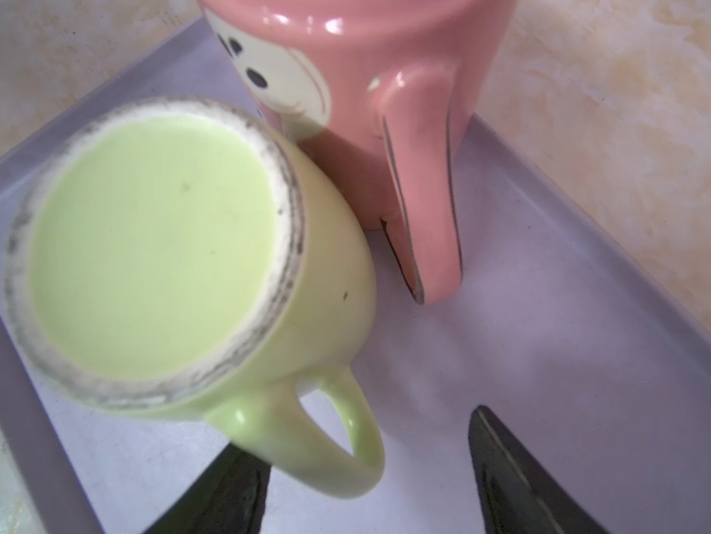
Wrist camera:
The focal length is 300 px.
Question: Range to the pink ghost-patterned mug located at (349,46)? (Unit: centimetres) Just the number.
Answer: 5.9

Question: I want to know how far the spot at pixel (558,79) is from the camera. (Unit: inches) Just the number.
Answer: 6.7

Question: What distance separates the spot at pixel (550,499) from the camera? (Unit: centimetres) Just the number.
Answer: 6.3

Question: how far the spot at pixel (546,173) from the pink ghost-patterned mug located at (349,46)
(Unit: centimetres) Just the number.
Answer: 14.8

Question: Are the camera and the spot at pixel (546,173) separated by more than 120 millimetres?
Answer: Yes

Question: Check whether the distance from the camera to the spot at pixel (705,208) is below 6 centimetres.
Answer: No

